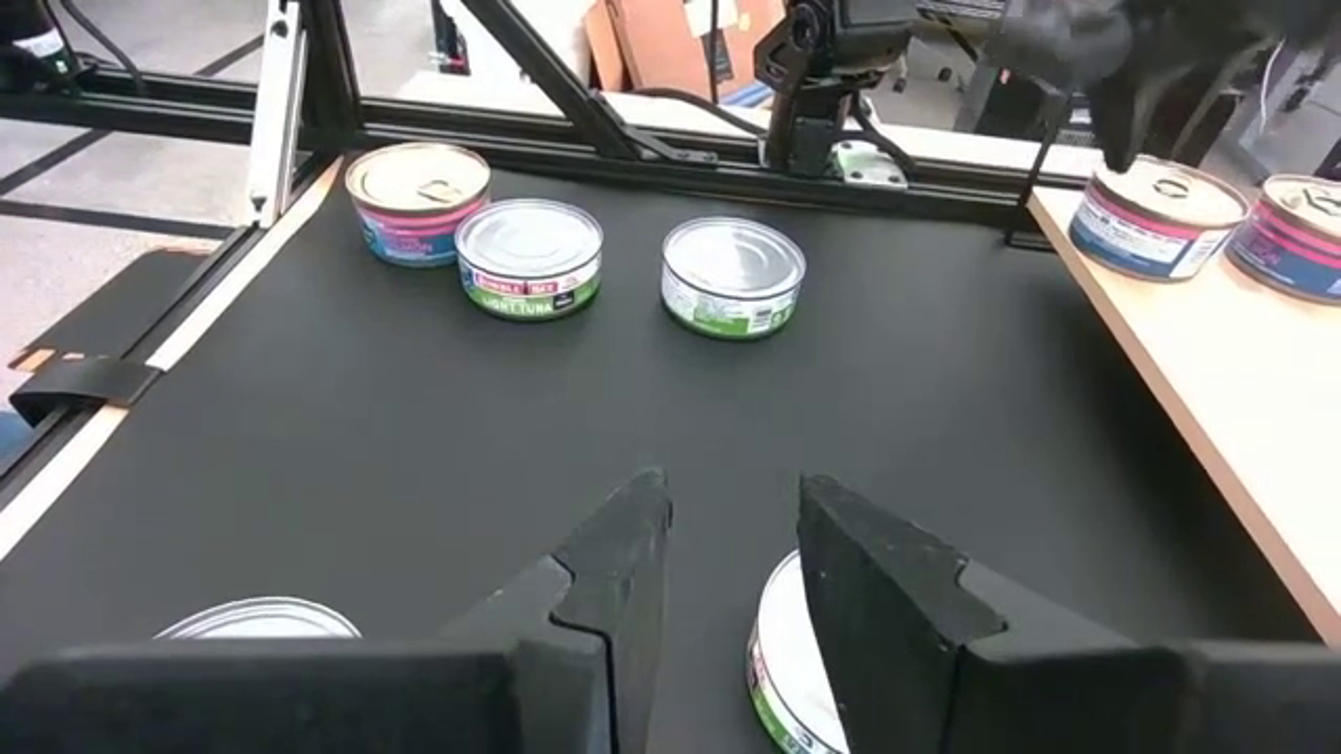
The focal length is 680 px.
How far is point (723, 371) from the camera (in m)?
0.381
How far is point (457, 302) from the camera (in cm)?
40.2
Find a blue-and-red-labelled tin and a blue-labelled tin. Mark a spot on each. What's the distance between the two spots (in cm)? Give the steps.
Blue-and-red-labelled tin: pixel (415, 185), depth ≈ 41.2 cm
Blue-labelled tin: pixel (1287, 239), depth ≈ 39.9 cm
Offset across the image ≈ 52.1 cm
Depth offset = 41.2 − 39.9 = 1.3 cm
Total distance = √(offset across the image² + depth offset²) = √(52.1² + 1.3²) = 52.1 cm
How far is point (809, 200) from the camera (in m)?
0.527
